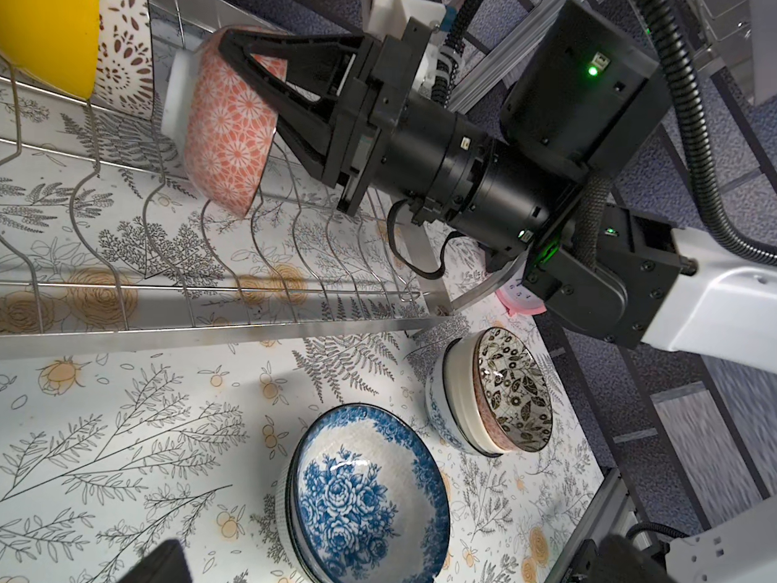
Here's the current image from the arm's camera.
Sideways and up-down adjustment to point the claw at the cream patterned bowl at (124, 34)?
Left by 14.5 cm, up by 11.6 cm.
Sideways and up-down adjustment to point the claw at the pink bowl at (224, 143)?
Left by 9.2 cm, up by 6.5 cm.
Sideways and up-down adjustment to point the claw at the yellow bowl at (31, 15)?
Left by 17.9 cm, up by 12.1 cm.
How far must the end effector move forward until its tips are level with the cream patterned bowl at (124, 34)?
Around 21.0 cm.
How much farther forward along the gripper's pointing direction is the pink bowl at (224, 143) than the fingertips?
Around 19.1 cm.
How far in front of the tool tip does the yellow bowl at (31, 15) sit along the approach axis, ignoring sideways offset?
Around 19.0 cm.
